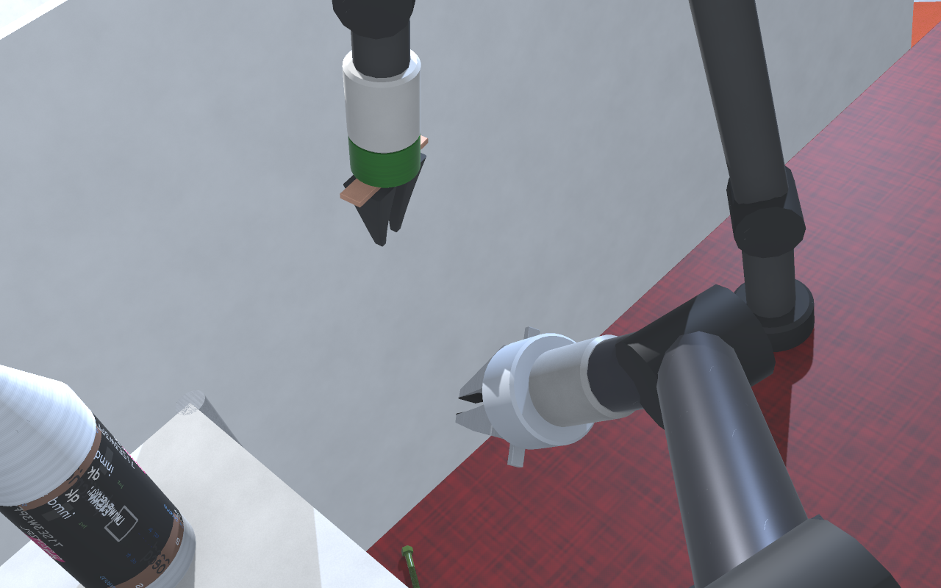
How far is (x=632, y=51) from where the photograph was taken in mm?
1253

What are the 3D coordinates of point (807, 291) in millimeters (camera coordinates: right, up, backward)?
(323, 2, -919)

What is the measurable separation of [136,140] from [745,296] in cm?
58.9

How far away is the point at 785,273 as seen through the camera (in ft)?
2.86

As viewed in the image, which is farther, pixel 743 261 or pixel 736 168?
pixel 743 261

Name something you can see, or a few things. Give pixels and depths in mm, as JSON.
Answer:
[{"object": "bolt", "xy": [410, 564], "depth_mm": 858}]

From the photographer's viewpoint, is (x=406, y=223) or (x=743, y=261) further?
(x=406, y=223)

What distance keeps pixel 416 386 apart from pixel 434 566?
407 millimetres

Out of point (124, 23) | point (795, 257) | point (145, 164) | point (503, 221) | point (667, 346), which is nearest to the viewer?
point (667, 346)

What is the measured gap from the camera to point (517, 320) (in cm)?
132.7

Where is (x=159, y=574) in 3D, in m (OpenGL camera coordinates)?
(-0.167, -0.151, -0.517)

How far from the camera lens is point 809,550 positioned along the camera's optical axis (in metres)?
0.30

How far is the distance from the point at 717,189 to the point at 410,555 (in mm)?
891

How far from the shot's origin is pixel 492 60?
110.0cm

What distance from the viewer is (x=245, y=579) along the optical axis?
1.703ft

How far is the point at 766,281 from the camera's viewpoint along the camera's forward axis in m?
0.88

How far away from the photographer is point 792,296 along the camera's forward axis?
0.90m

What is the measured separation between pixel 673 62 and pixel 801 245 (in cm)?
41.4
